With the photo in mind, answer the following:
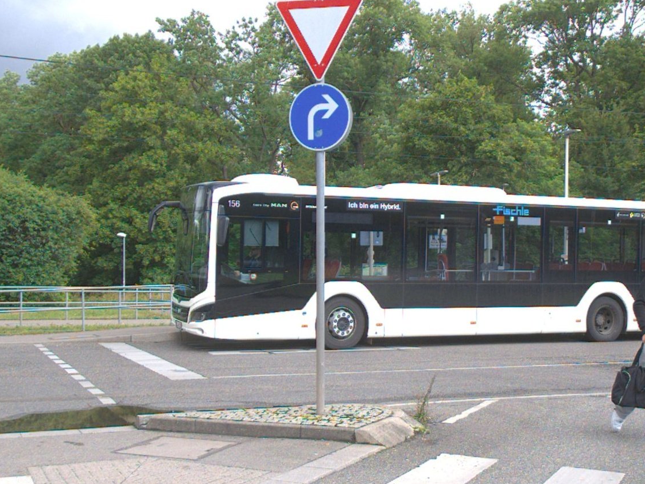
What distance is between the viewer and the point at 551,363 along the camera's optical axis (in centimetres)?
1458

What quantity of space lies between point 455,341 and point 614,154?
52.4 m

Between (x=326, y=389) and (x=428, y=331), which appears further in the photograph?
(x=428, y=331)

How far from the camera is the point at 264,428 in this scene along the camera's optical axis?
8174 millimetres

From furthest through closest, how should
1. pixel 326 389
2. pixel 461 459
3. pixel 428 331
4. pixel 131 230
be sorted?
pixel 131 230 > pixel 428 331 > pixel 326 389 > pixel 461 459

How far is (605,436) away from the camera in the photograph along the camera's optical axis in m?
8.38

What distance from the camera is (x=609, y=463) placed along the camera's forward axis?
728 cm

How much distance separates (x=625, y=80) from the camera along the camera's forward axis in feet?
254

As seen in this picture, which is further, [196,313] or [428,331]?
[428,331]

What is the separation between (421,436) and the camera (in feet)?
27.4

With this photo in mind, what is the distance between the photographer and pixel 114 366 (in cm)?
1398

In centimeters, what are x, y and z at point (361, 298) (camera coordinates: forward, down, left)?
(1712, 100, -72)

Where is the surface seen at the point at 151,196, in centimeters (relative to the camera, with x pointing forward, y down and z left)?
(5806, -270, 1056)

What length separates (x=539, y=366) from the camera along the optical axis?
14234 millimetres

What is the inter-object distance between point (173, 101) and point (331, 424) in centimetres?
6024

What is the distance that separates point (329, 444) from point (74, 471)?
7.15ft

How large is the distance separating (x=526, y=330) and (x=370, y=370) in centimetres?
586

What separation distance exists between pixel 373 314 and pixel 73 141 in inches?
2299

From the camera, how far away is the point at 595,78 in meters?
77.7

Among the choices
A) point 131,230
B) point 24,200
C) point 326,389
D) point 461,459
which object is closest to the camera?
point 461,459

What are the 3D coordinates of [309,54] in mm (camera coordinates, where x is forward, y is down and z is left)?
(8692, -1657, 124)

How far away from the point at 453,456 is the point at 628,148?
63296mm
